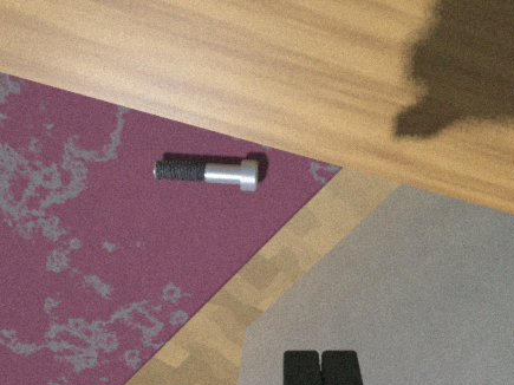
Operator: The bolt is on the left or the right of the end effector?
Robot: left
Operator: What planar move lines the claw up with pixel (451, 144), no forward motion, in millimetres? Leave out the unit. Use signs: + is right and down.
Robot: 76, -24
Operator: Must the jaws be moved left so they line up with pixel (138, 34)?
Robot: yes
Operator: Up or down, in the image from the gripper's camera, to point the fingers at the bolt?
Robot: up
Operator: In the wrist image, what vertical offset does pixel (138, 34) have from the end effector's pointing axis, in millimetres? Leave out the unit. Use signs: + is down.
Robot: -76
